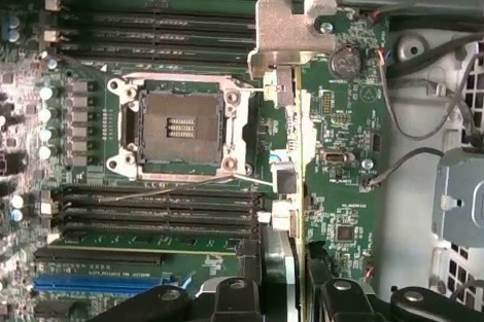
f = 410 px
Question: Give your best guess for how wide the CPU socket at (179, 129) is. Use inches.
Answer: 3.3

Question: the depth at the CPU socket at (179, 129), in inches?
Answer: 11.2

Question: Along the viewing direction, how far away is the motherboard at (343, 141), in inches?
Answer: 11.5

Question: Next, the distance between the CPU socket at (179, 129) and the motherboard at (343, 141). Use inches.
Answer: 4.6

